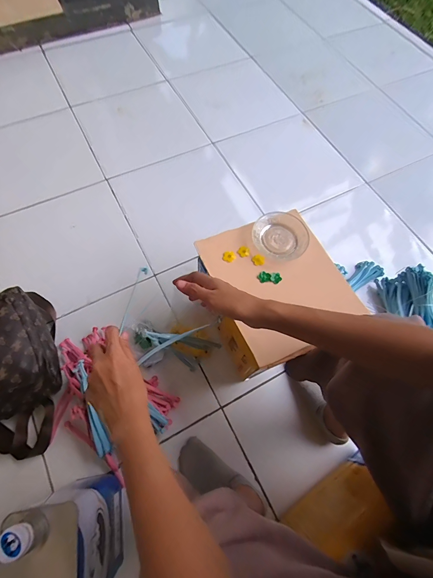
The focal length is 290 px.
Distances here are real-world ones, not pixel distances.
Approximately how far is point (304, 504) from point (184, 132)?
3.844 ft

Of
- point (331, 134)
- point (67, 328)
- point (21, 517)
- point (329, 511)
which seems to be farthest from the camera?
point (331, 134)

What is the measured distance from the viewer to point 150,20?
4.210 ft

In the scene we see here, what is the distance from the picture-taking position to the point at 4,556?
1.205ft

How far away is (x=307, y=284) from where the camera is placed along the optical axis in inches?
21.90

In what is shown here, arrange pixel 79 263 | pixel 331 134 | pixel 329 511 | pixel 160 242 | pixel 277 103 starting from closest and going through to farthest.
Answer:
1. pixel 329 511
2. pixel 79 263
3. pixel 160 242
4. pixel 277 103
5. pixel 331 134

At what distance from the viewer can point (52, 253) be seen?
0.895 meters

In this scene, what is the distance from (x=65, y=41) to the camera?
1.190 meters

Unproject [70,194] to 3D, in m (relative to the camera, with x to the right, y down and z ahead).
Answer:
(-0.446, -0.287, 0.882)

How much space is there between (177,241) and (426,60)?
53.71 inches

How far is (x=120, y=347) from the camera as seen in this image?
37.2 centimetres

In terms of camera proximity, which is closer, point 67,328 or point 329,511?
point 329,511

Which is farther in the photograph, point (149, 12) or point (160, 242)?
point (149, 12)

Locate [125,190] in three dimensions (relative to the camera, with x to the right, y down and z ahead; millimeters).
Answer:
(-314, -340, 998)

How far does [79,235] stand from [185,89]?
91.8cm

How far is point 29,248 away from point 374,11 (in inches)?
73.56

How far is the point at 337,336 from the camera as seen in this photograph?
0.334 metres

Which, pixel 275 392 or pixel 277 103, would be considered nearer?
pixel 275 392

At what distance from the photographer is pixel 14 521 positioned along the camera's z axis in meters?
0.396

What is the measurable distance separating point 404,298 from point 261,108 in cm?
103.0

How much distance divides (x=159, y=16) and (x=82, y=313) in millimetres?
1371

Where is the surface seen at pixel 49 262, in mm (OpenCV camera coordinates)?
(-516, -82, 891)

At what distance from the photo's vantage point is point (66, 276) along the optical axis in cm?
91.3
